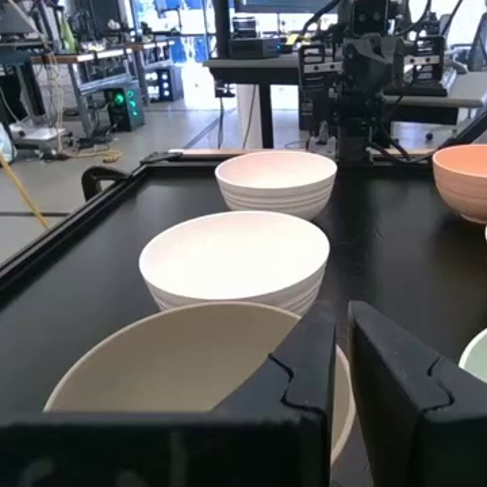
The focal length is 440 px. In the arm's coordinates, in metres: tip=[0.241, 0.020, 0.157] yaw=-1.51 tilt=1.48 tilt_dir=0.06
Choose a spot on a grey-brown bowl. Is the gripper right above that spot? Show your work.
Grey-brown bowl: at (190, 365)
Where the gripper would land: below the picture
Offset right in the picture ≈ -0.086 m
Offset up in the picture ≈ 0.134 m
Picture right, in the arm's axes = (cos(yaw), sin(yaw)) = (cos(-1.51), sin(-1.51)) = (0.061, -0.998)
Picture up, in the arm's axes = (-sin(yaw), cos(yaw)) = (0.998, 0.061)
Move = offset right × picture right + offset up × picture up = -0.086 × (0.061, -0.998) + 0.134 × (0.998, 0.061) = (0.128, 0.094) m
Goal = tip + move = (0.241, 0.020) + (0.128, 0.094) = (0.369, 0.114) m
Distance to move = √(0.128² + 0.094²) = 0.159 m
Lined up (within 0.02 m)? 0.159 ≥ 0.02, so no
